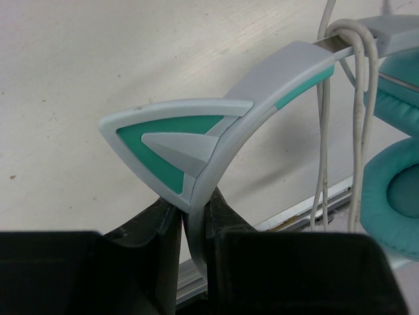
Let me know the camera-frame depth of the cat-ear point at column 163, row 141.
Roughly 3.6 in from the viewpoint.

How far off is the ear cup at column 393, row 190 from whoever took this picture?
Close to 6.8 in.

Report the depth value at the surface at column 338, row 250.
Depth: 1.3 in.

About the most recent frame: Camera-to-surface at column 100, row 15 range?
Approximately 11.1 in.

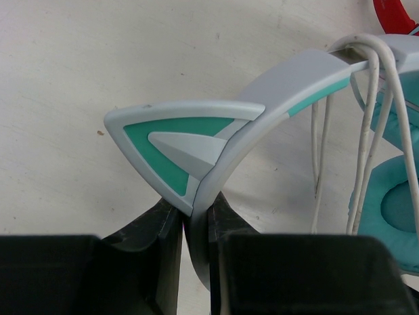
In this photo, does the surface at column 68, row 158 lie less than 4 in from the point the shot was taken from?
nope

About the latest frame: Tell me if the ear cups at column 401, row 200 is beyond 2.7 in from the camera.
yep

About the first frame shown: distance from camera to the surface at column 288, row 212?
The surface at column 288, row 212 sits about 13.3 in away.

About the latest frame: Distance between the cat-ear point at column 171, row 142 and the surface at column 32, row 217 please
roughly 10.1 in

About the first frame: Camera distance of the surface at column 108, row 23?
The surface at column 108, row 23 sits about 11.2 in away.

